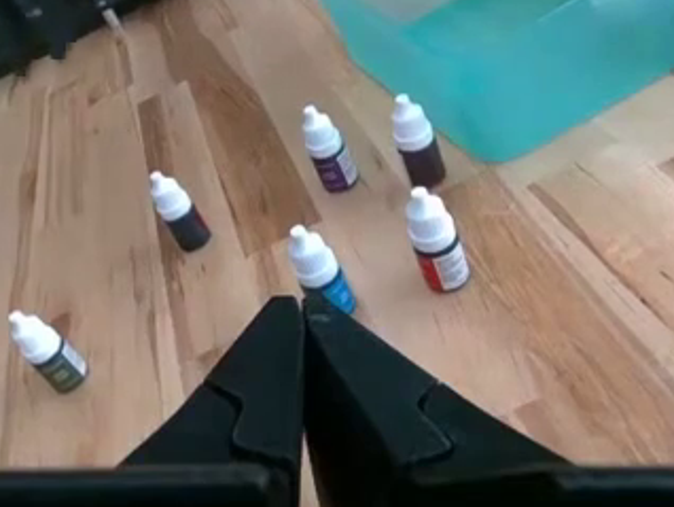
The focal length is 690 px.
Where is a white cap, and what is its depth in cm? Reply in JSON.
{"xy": [310, 255], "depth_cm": 27.6}
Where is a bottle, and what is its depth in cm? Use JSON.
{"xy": [43, 344], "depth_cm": 31.4}
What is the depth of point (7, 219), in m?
0.491
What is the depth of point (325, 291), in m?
0.284
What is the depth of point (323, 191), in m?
0.367
